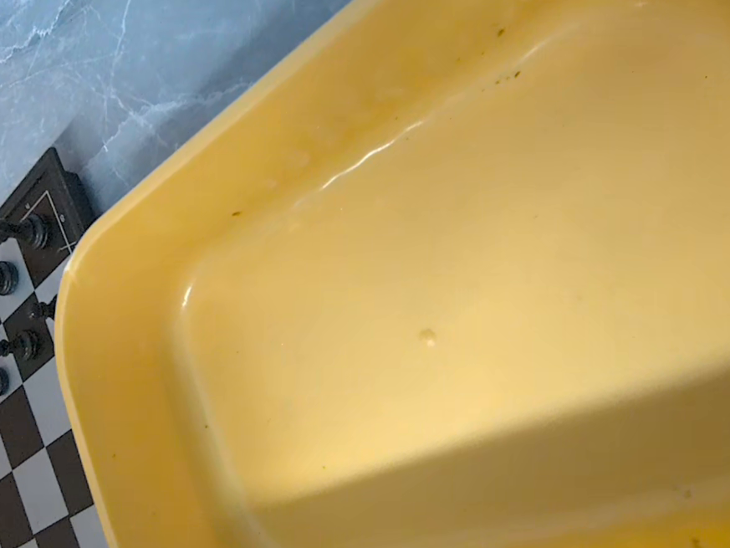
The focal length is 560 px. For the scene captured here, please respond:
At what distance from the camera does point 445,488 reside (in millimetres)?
211

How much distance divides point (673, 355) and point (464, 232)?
2.63 inches

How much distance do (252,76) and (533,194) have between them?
122 millimetres

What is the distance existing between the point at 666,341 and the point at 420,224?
3.07 inches

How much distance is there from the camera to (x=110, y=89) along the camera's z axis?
270 mm

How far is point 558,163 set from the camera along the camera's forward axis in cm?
19.7

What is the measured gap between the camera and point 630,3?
18.7 centimetres

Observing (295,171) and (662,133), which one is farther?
(295,171)

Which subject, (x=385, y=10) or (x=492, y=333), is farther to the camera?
(x=492, y=333)

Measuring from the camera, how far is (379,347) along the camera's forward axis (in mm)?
218

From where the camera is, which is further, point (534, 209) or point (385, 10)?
point (534, 209)

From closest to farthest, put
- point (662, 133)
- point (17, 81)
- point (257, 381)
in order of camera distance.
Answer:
point (662, 133) < point (257, 381) < point (17, 81)

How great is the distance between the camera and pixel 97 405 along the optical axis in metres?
0.205

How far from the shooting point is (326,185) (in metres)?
0.222

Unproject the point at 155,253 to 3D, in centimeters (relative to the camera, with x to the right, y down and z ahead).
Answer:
(-8.6, -0.8, 21.9)

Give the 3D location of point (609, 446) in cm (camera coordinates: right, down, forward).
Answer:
(7.0, 4.9, 19.4)

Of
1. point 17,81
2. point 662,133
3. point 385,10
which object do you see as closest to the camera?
point 385,10

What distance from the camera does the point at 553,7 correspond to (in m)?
0.188

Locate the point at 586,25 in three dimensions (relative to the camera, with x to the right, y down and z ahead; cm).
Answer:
(6.2, -6.9, 19.2)

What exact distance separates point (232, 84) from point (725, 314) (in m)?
0.187

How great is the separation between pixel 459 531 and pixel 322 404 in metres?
0.063

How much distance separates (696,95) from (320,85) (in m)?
0.103

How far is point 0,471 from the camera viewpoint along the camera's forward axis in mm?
283
